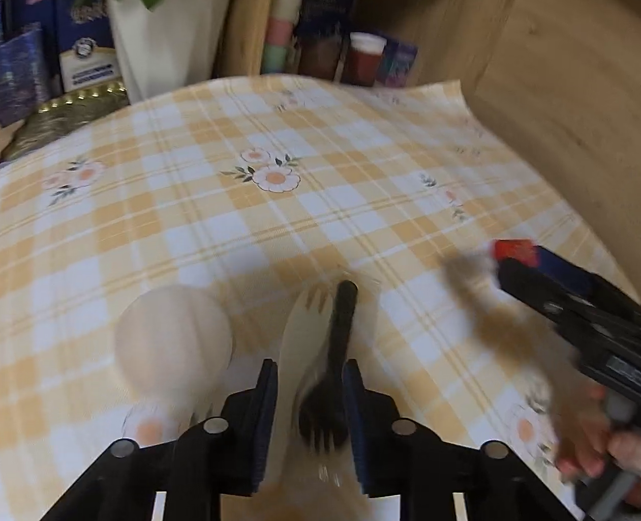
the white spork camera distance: 17.4 centimetres.
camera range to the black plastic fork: 16.8 centimetres.
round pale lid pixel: <173, 341>
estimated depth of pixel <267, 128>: 30.7 centimetres.
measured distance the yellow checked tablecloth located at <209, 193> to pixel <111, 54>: 47.8 centimetres.
